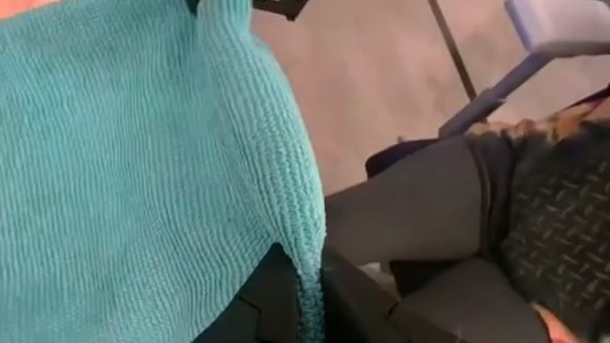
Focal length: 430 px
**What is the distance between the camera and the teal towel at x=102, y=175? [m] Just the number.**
0.162

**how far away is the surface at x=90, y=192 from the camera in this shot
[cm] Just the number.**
16.0

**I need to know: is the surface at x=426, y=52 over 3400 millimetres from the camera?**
No

